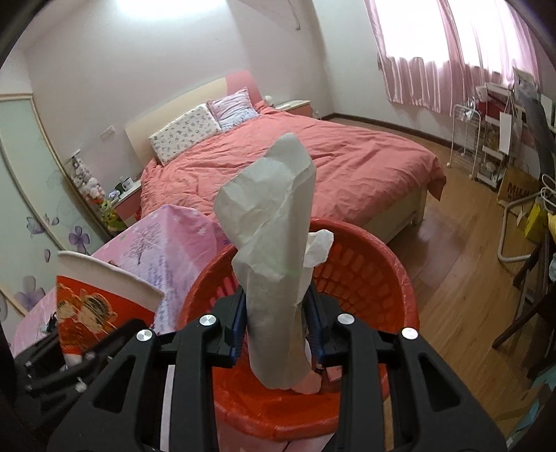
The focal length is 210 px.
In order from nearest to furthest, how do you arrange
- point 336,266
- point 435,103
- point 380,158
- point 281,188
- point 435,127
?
point 281,188 → point 336,266 → point 380,158 → point 435,103 → point 435,127

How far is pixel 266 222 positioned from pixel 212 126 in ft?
6.76

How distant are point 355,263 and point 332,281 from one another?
0.262 feet

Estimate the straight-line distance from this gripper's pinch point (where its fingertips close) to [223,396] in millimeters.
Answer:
140

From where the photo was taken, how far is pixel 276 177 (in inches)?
3.31

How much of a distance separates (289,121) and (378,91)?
4.252ft

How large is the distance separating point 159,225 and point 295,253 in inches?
16.05

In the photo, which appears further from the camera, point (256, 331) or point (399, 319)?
point (399, 319)

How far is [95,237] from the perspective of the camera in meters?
1.67

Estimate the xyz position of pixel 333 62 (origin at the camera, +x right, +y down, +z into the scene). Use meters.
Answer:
(0.706, -2.087, 2.061)

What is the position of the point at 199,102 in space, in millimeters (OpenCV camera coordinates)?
(-785, -1237, 1780)

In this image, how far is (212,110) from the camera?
5.983 ft

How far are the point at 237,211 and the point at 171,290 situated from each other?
0.784ft

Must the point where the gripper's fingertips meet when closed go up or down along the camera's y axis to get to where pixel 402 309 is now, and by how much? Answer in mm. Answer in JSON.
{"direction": "down", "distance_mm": 41}

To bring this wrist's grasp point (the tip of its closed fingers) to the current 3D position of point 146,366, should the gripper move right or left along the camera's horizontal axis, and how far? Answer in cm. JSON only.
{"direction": "left", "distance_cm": 4.0}

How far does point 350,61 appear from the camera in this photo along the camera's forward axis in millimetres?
1859

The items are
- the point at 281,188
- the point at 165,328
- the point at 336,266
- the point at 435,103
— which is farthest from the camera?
the point at 435,103

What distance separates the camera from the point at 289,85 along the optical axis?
2.20m

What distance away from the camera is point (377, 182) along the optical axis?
2.260 ft

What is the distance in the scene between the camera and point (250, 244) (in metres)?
0.08

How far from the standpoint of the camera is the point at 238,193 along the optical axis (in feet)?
0.31

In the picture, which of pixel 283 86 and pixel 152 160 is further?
pixel 283 86

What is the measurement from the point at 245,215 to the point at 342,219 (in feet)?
1.92

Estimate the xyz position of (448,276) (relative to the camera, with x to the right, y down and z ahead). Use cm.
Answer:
(80.8, 23.6, 76.3)

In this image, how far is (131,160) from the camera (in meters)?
1.77

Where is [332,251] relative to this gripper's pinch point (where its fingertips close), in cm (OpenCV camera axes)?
(7.5, -0.2, 16.5)
